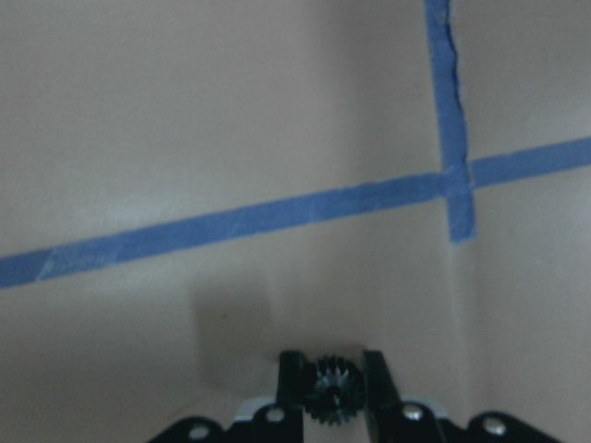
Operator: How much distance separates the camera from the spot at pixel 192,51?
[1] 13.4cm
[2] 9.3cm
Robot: [1]
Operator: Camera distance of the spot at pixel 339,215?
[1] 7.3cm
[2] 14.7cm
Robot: [2]
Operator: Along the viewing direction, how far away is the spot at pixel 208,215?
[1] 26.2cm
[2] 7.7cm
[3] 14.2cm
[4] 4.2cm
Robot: [3]
